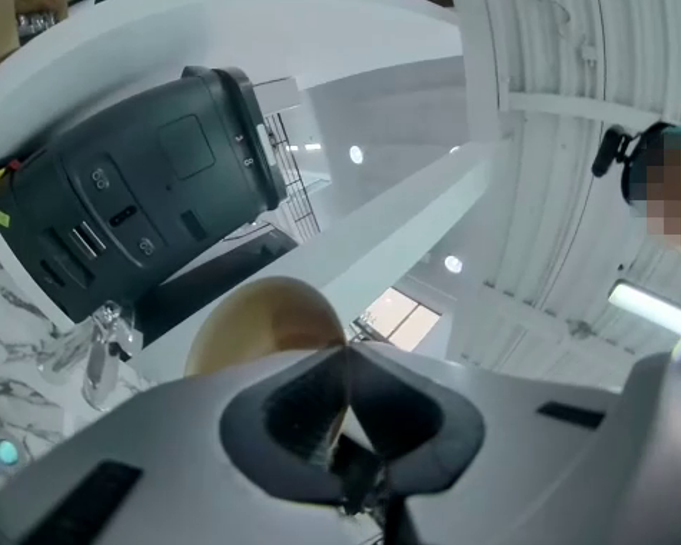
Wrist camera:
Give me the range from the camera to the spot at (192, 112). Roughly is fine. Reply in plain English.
The distance between the lens and the spot at (192, 112) is 0.41 m.
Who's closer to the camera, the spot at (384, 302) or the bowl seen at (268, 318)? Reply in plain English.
Looking at the spot at (384, 302) and the bowl seen at (268, 318), what sits nearer the lens is the bowl seen at (268, 318).
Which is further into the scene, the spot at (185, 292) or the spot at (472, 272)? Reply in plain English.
Of the pair the spot at (185, 292) and the spot at (472, 272), the one farther out is the spot at (472, 272).
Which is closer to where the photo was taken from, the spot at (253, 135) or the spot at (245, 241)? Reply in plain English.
In the comparison between the spot at (253, 135) and the spot at (245, 241), the closer to the camera is the spot at (253, 135).
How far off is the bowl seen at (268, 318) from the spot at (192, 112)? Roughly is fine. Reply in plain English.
Measured in 3D, the distance from the spot at (192, 112) to the bowl seen at (268, 318) is 0.62 m.
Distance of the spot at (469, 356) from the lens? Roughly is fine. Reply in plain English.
In camera coordinates, the spot at (469, 356) has a depth of 3.08 m.
